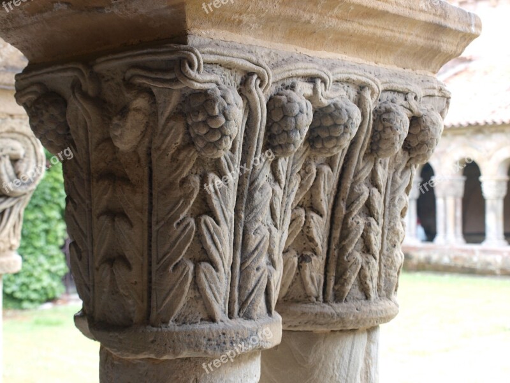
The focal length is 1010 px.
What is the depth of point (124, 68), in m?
1.47
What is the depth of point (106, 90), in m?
1.50
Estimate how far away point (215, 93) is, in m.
1.42
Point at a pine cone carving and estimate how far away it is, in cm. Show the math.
Pixel: (214, 119)
Endpoints: (209, 157), (218, 86)
Apparent span = sqrt((218 - 209)**2 + (157 - 86)**2) = 72 px
Real span ~ 10.1 cm
Distance from the camera = focal length * real span / apparent span = 1010 * 10.1 / 72 = 141.7 cm
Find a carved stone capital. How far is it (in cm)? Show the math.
Pixel: (231, 192)
Endpoints: (68, 192), (409, 189)
Apparent span = sqrt((409 - 68)**2 + (192 - 189)**2) = 341 px
Real span ~ 51.4 cm
Distance from the camera = focal length * real span / apparent span = 1010 * 51.4 / 341 = 152.2 cm
